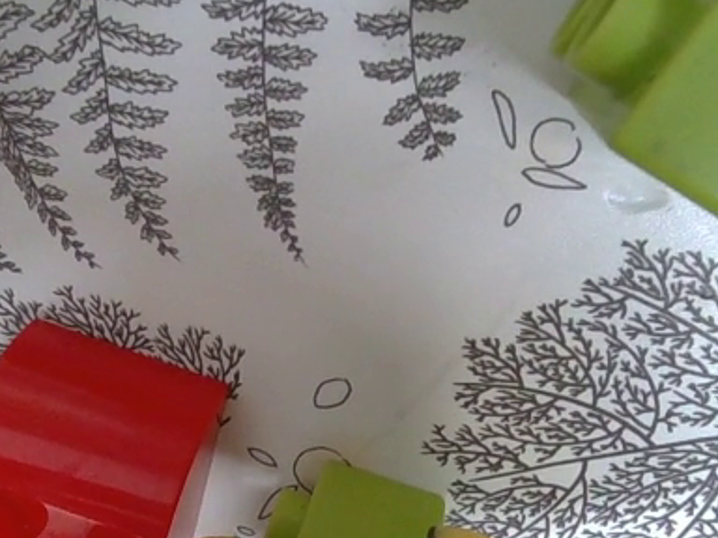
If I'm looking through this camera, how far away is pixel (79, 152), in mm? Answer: ~97 mm
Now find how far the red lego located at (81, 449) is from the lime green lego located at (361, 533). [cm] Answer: ~4.0 cm
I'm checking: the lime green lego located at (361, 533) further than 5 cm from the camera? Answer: Yes
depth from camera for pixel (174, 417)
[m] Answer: ~0.100 m
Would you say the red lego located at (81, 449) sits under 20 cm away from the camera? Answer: Yes
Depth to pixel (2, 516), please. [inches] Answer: ~3.7 in
